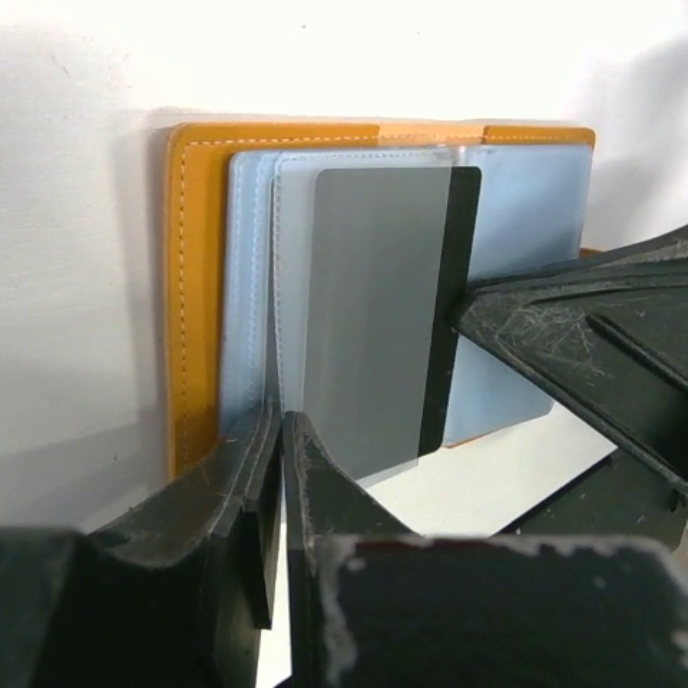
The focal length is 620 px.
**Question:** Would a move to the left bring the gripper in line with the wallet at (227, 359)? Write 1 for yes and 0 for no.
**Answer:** 1

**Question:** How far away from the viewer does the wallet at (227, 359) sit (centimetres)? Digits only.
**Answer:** 13.8

